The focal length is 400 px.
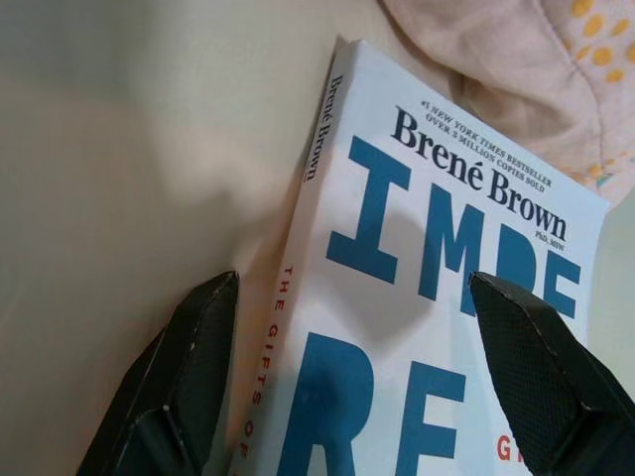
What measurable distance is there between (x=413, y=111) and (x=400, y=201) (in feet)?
0.11

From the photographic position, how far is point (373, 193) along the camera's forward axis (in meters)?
0.12

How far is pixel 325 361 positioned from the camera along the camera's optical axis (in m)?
0.10

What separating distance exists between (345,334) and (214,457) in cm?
4.7

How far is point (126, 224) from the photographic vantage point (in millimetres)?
96

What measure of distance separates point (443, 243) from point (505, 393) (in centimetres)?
5.6

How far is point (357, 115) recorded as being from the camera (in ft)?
0.41

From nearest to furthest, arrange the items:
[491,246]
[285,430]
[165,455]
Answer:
[165,455] < [285,430] < [491,246]

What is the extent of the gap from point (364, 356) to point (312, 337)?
18mm

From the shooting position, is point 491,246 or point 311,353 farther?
point 491,246

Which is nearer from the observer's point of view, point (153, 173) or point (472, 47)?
point (153, 173)

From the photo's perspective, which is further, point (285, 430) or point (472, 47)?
point (472, 47)

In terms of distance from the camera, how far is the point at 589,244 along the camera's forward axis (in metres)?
0.18

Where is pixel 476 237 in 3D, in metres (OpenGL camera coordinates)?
(0.058, -0.002, -0.145)

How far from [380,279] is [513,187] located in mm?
79

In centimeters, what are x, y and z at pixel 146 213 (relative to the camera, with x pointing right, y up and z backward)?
(-4.2, 0.4, -9.9)

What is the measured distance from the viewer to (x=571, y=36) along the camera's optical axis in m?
0.15

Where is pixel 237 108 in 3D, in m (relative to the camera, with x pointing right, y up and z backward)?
(-0.023, 0.036, -0.118)

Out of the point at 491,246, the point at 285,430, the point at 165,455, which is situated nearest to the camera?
the point at 165,455

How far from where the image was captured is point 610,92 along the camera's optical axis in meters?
0.17

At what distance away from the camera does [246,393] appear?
0.361ft

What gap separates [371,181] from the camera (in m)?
0.12
